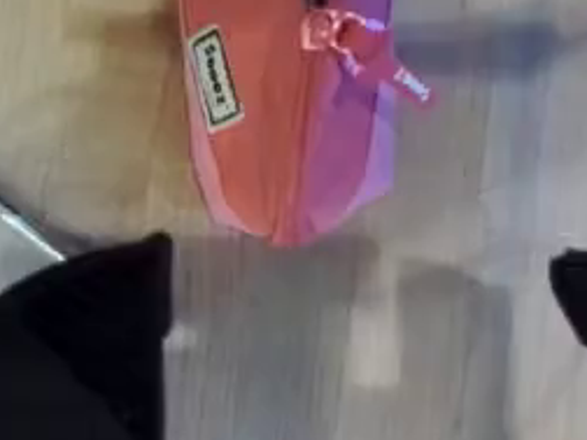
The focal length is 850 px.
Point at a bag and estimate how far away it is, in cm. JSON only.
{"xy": [296, 84], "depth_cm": 26.5}
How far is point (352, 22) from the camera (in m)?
0.26
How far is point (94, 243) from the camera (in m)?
0.35
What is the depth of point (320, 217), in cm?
30.9
